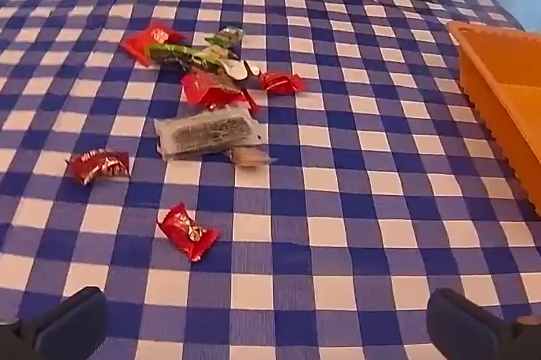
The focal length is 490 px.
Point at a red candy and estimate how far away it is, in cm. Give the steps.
Pixel: (192, 239)
Endpoints: (166, 214), (208, 248)
Apparent size = √((208 − 166)² + (248 − 214)²) = 54 px
True size ≈ 3.8 cm
Distance from the camera = focal length × true size / apparent size = 490 × 3.8 / 54 = 34.5 cm
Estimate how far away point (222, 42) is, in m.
0.53
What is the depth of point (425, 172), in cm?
42.1
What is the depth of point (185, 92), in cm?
43.1
